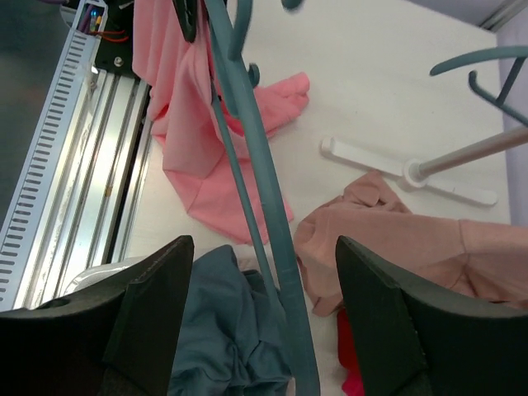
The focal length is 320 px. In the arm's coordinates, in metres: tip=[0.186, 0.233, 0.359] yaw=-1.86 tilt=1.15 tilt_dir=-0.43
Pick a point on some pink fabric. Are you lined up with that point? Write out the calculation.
Pink fabric: pixel (204, 198)
Going straight down, the gripper lands at: (207, 268)
Offset right in the image ≈ 0.001 m
Offset up in the image ≈ 0.102 m
Image right, in the arm's axes = (cos(yaw), sin(yaw)) = (cos(-1.86), sin(-1.86)) = (-0.285, -0.958)
Image up, in the arm's axes = (-sin(yaw), cos(yaw)) = (0.958, -0.285)
Move = offset right × image right + offset up × image up = 0.001 × (-0.285, -0.958) + 0.102 × (0.958, -0.285) = (0.097, -0.030) m
Target = tip + move = (0.186, 0.233) + (0.097, -0.030) = (0.283, 0.203) m
Distance to move = √(0.097² + (-0.030)²) = 0.102 m
Lined up (within 0.02 m)? 0.102 ≥ 0.02, so no
